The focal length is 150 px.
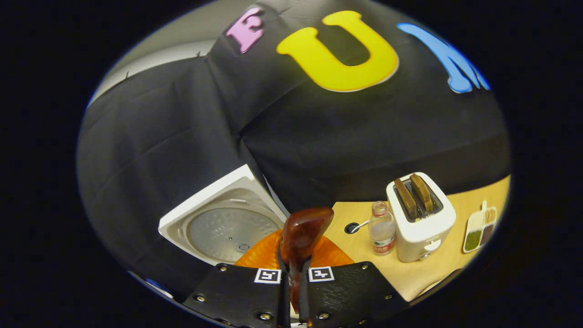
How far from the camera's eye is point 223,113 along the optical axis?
1.782 ft

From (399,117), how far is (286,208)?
645mm

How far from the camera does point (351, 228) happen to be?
446mm

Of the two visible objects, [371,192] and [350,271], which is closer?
[350,271]

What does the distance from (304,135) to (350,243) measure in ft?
1.432

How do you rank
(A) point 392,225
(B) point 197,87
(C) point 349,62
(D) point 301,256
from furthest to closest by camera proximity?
(B) point 197,87
(C) point 349,62
(A) point 392,225
(D) point 301,256

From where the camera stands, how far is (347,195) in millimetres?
526

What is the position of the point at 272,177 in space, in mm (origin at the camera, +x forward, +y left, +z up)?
(633, 89, -53)

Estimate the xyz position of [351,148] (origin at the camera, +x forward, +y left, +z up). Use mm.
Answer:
(431, -186, 65)

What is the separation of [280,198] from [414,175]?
0.565 meters

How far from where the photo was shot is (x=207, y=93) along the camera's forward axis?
50.5 centimetres

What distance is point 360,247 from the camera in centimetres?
35.1

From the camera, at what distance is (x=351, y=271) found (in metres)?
0.060

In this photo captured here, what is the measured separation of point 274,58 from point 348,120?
1.112 ft

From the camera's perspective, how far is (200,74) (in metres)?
0.475

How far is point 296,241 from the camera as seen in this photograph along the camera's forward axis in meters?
0.077

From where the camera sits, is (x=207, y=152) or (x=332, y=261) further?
(x=207, y=152)

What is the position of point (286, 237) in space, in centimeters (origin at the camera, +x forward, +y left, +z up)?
(7.9, 0.3, -4.9)

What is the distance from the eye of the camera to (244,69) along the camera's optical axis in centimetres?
40.2

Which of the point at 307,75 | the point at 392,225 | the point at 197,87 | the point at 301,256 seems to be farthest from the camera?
the point at 197,87

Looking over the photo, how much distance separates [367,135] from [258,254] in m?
0.428

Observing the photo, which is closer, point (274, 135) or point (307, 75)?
point (307, 75)

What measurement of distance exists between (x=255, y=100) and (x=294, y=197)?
0.483 meters
